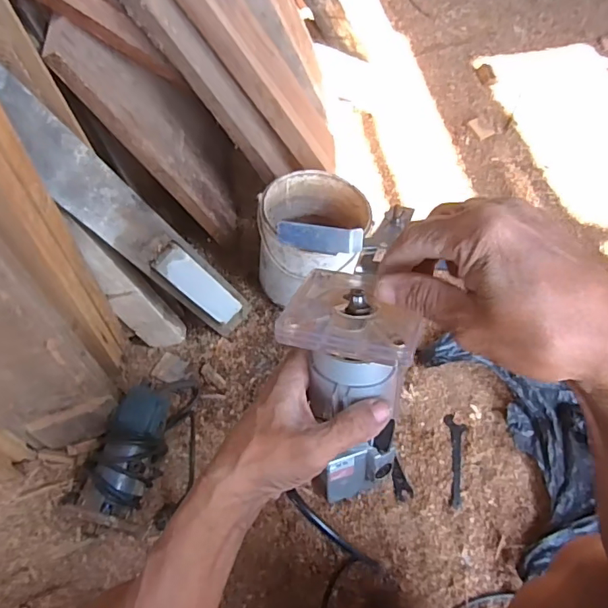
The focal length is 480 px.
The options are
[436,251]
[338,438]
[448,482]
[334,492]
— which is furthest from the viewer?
[448,482]

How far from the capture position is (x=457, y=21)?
134.1 centimetres

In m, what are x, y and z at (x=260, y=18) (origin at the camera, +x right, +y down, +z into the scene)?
(-0.071, -0.468, 0.787)

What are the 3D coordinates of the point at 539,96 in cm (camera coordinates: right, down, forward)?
(59.4, -52.3, 120.7)

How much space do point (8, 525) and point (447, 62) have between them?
4.474 feet

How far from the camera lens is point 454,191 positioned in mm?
1062

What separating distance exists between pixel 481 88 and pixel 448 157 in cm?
26.1

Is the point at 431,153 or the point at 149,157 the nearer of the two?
the point at 149,157

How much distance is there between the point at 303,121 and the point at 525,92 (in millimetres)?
711

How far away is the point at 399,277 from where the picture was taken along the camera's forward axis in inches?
11.06

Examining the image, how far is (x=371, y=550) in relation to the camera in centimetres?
71.0

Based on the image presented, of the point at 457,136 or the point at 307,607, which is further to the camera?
the point at 457,136

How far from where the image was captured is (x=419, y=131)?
1.128 m

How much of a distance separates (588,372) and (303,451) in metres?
0.167

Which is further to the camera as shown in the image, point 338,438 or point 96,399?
point 96,399

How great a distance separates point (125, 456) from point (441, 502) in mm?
483

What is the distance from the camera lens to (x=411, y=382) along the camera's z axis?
0.826 meters

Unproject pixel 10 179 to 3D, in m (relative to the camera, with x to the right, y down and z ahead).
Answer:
(-0.302, -0.128, 0.493)

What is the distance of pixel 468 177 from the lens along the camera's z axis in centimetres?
108.0

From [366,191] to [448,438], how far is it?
52.4cm

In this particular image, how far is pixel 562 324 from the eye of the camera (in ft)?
0.722

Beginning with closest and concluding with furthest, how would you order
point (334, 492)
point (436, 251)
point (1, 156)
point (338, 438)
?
point (436, 251) < point (338, 438) < point (334, 492) < point (1, 156)

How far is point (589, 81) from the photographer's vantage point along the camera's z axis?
120.6 centimetres
